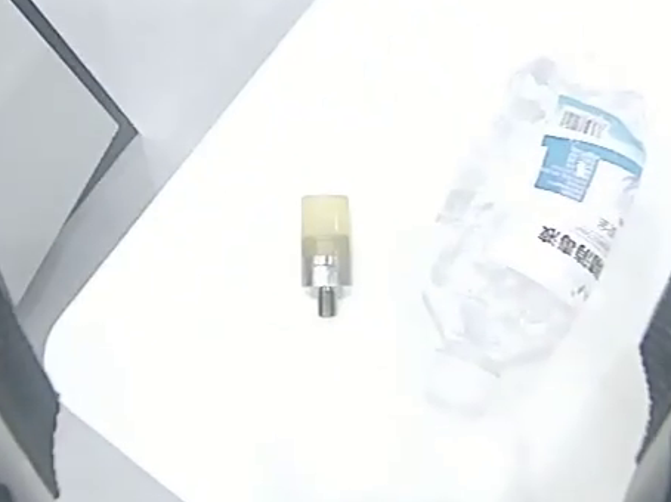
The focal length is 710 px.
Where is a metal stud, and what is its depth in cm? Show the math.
Position in the image: (325, 253)
Endpoints: (326, 195), (326, 318)
Size in the image = 318 - 195 = 123 px
True size ~ 6.1 cm
Depth = focal length * true size / size in the image = 710 * 6.1 / 123 = 35.2 cm
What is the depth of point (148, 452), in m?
0.341
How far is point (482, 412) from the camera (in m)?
0.345
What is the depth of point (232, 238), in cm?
37.1
